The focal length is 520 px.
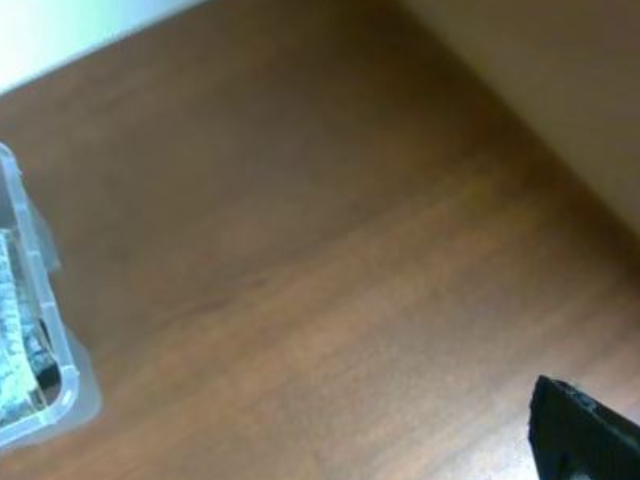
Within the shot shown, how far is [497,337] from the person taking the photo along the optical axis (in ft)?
1.817

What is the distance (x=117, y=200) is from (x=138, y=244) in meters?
0.066

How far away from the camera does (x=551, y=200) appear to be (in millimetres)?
626

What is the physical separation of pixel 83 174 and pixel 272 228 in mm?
242

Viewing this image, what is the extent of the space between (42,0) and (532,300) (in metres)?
0.657

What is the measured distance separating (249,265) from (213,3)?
41.2 centimetres

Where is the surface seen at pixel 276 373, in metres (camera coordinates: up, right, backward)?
(-0.133, -0.044, -0.520)

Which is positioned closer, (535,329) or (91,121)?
(535,329)

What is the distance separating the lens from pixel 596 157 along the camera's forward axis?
0.616 m

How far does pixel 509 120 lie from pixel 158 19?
0.491 m

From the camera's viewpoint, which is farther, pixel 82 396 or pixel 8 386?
pixel 82 396

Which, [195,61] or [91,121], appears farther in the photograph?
[195,61]

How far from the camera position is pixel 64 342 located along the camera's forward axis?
38.6 cm

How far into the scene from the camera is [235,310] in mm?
543

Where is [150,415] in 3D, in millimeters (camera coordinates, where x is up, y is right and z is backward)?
(-172, -166, -492)

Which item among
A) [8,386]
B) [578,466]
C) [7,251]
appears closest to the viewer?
[578,466]

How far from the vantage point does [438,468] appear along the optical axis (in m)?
0.498

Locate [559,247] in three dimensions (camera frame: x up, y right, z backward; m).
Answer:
(-0.008, 0.254, -0.601)

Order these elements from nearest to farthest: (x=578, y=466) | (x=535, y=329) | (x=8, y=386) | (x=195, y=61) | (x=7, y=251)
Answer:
(x=578, y=466)
(x=8, y=386)
(x=7, y=251)
(x=535, y=329)
(x=195, y=61)

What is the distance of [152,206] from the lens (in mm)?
585

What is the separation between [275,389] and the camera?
20.20 inches

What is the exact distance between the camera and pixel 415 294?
0.566m

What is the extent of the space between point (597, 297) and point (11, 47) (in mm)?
738
